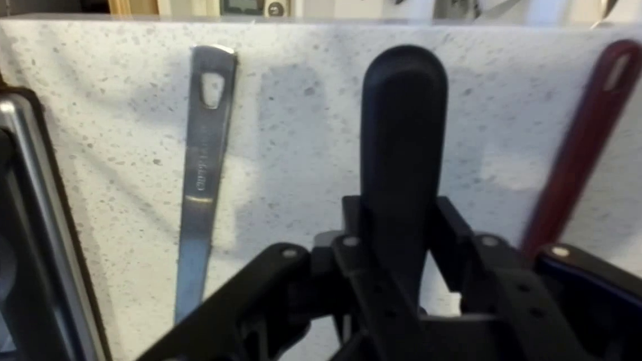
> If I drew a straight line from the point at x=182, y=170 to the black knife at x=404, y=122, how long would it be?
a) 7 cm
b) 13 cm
b) 13 cm
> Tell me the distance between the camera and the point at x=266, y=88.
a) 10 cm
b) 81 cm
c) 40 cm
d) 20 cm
d) 20 cm
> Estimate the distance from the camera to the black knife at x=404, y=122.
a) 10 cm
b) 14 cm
b) 14 cm
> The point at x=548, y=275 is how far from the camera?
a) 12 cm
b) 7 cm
a) 12 cm
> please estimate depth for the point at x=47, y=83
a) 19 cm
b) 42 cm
a) 19 cm
